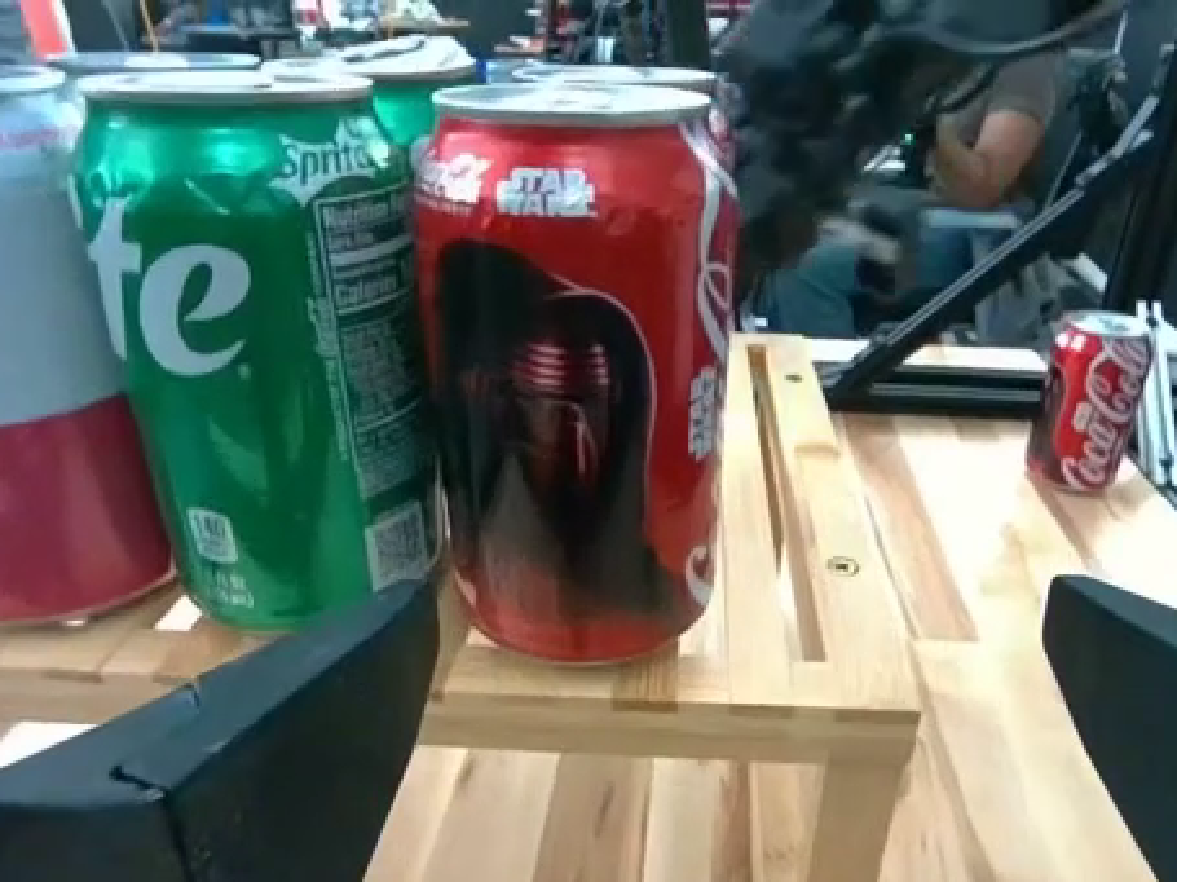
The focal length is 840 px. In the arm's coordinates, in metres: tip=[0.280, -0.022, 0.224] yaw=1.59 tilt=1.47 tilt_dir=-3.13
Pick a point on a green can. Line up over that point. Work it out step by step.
Green can: pixel (239, 164)
Spot straight below the gripper: below the image
Offset right in the image ≈ -0.089 m
Offset up in the image ≈ 0.067 m
Image right, in the arm's axes = (cos(yaw), sin(yaw)) = (cos(1.59), sin(1.59)) = (-0.019, 1.000)
Image up, in the arm's axes = (-sin(yaw), cos(yaw)) = (-1.000, -0.019)
Move = offset right · image right + offset up · image up = -0.089 · (-0.019, 1.000) + 0.067 · (-1.000, -0.019) = (-0.065, -0.090) m
Target = tip + move = (0.280, -0.022) + (-0.065, -0.090) = (0.215, -0.112) m
Distance to move = √((-0.065)² + (-0.090)²) = 0.111 m
Already lined up (within 0.02 m)? 0.111 ≥ 0.02, so no
